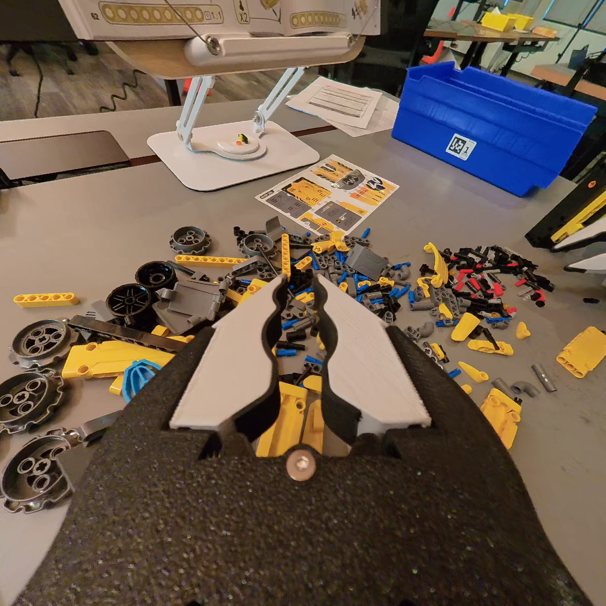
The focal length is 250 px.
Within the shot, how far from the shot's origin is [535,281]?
30.1 cm

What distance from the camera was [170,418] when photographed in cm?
6.4

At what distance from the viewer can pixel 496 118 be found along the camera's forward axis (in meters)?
0.392

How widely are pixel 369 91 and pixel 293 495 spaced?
0.886 meters

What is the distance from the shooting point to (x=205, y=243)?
25.8 cm

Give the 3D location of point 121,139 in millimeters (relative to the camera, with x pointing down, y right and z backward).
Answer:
(-237, -264, -370)

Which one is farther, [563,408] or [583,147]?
[583,147]

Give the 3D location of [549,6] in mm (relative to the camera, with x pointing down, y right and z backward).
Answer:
(-4657, 3865, -3989)

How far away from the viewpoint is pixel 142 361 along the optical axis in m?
0.168

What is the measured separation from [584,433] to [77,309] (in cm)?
42.1

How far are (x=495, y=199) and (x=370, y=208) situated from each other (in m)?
0.235

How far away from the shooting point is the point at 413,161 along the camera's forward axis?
46.1 centimetres

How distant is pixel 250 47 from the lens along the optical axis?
0.225 m

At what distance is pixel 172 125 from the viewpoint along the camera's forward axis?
0.417 m

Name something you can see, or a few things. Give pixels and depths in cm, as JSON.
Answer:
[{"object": "sticker sheet", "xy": [328, 196], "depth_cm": 35.7}, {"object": "white book stand", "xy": [229, 154], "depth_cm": 37.1}, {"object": "long yellow panel", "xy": [115, 357], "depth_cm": 17.4}, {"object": "blue bin", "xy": [491, 131], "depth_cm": 40.5}]

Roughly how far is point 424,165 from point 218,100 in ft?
8.845

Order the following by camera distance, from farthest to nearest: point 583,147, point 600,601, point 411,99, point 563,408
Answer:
point 583,147 → point 411,99 → point 563,408 → point 600,601

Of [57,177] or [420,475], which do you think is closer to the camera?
[420,475]
